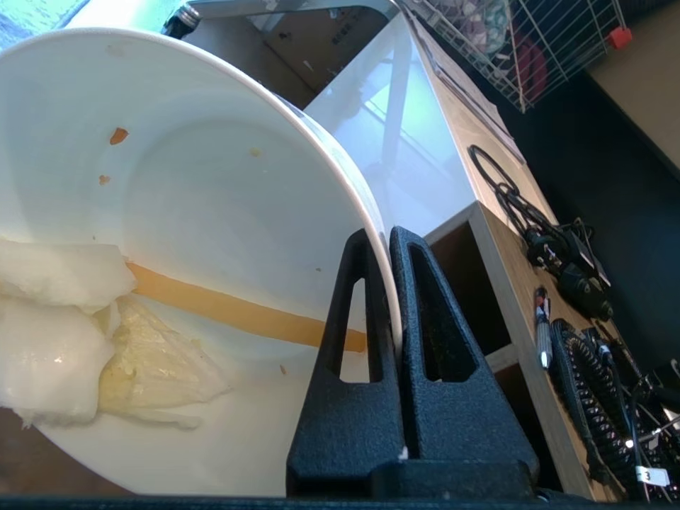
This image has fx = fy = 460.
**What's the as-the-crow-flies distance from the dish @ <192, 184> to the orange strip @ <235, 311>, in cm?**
About 4.5 centimetres.

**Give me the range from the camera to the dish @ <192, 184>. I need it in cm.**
About 14.6 centimetres.

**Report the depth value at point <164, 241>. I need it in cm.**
About 15.4 centimetres.

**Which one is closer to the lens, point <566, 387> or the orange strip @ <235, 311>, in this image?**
The orange strip @ <235, 311>.

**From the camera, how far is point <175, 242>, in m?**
About 0.155 metres.

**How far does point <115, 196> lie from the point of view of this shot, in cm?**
About 14.5 centimetres.

